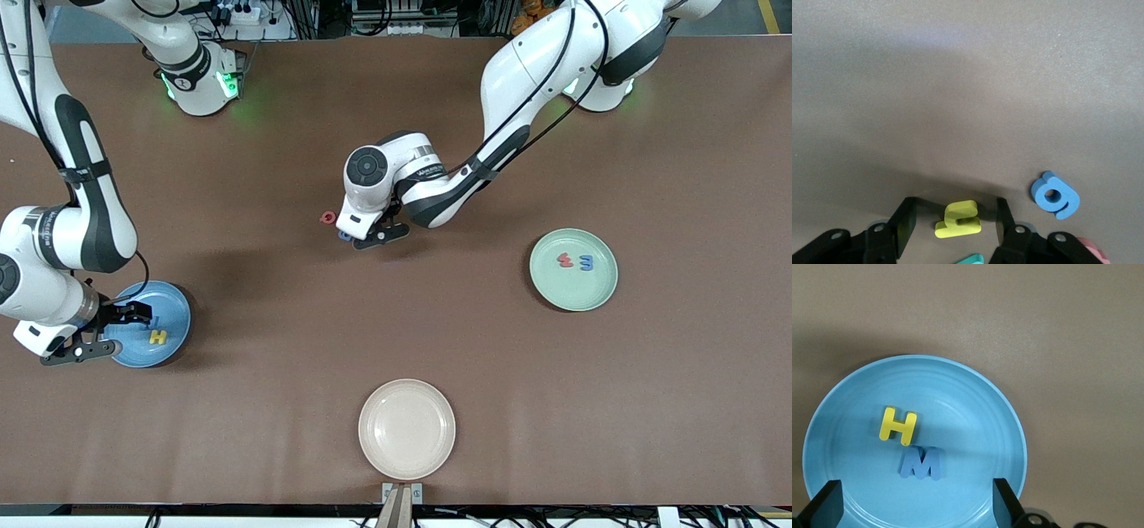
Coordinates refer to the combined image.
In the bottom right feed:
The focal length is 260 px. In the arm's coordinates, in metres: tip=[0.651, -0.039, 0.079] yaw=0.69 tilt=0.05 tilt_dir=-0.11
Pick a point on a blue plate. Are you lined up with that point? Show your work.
Blue plate: at (987, 401)
Going straight down, the gripper lands at: (919, 440)
Offset right in the picture ≈ 0.062 m
Offset up in the picture ≈ 0.039 m
Picture right, in the arm's axes = (cos(yaw), sin(yaw)) = (cos(0.69), sin(0.69)) = (0.771, 0.637)
Picture up, in the arm's axes = (-sin(yaw), cos(yaw)) = (-0.637, 0.771)
Move = offset right × picture right + offset up × picture up = 0.062 × (0.771, 0.637) + 0.039 × (-0.637, 0.771) = (0.023, 0.070) m
New position = tip + move = (0.651, -0.039) + (0.023, 0.070) = (0.674, 0.031) m
Length of the move = √(0.023² + 0.070²) = 0.074 m
Lined up (within 0.02 m)? 0.074 ≥ 0.02, so no
